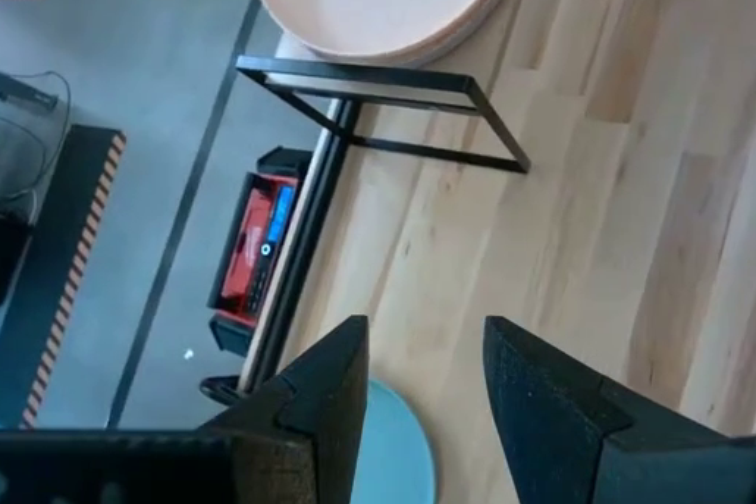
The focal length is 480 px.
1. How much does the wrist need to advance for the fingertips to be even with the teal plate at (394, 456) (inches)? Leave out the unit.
9.9
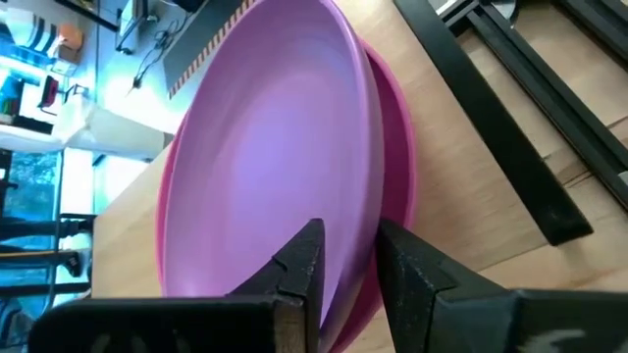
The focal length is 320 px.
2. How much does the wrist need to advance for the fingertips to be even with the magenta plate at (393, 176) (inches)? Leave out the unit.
0.9
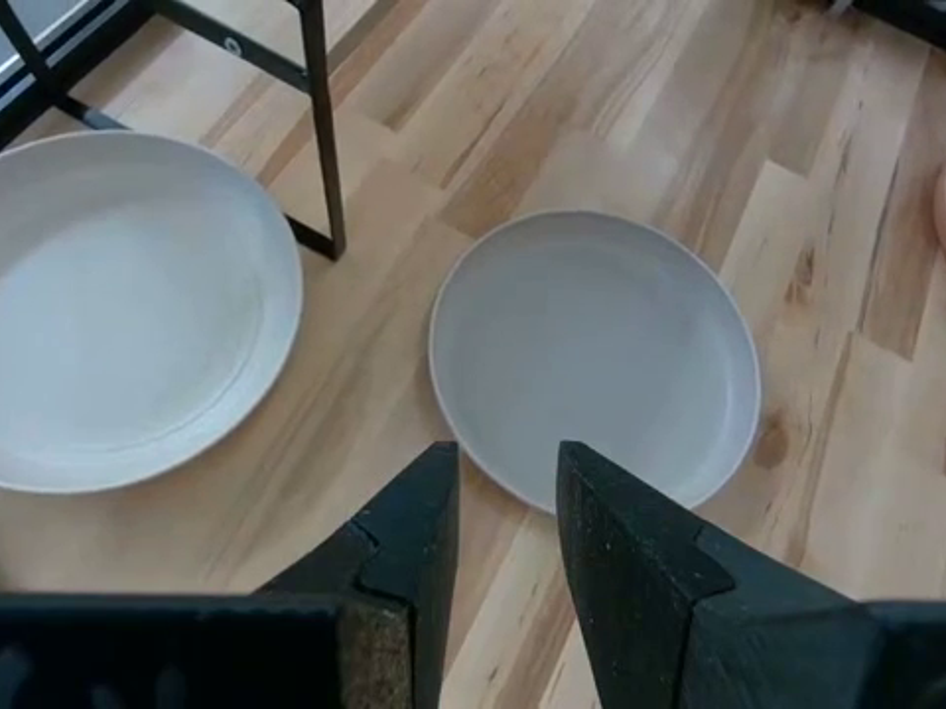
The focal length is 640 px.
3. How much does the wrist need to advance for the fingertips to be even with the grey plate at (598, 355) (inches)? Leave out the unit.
10.0
